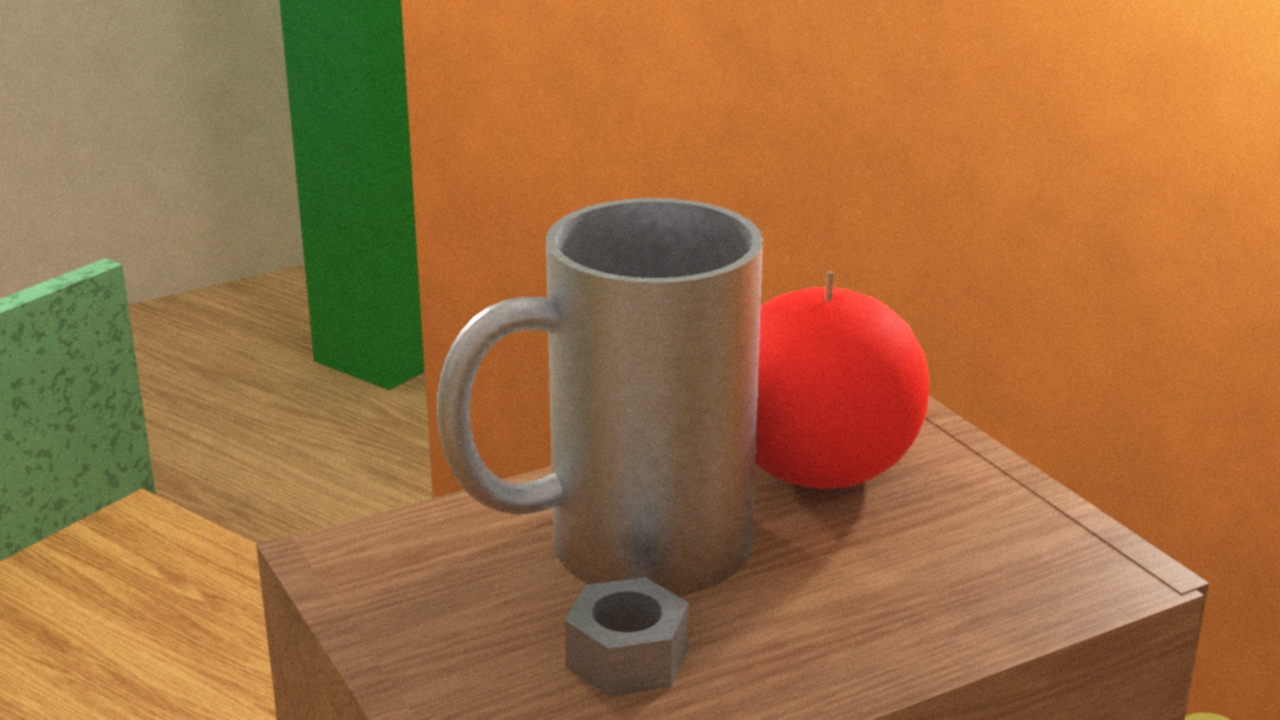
Which sits in front relative to the camera, the nut seen at [626, 652] or the point at [861, 3]?
nut seen at [626, 652]
please estimate depth for the mug seen at [634, 392]
(in meters) Number only.
0.504
how far away is the nut seen at [626, 652] from the mug seen at [634, 392]
(in meters) Number only.
0.075
The point at [388, 714] — depth? (in meters) Number only.
0.484
how far apart the point at [528, 465] and the point at [861, 3]
(in meters) Number only.
0.585
Distance of the point at [697, 591] relative to the point at [388, 714]? (in meters) Number only.
0.108
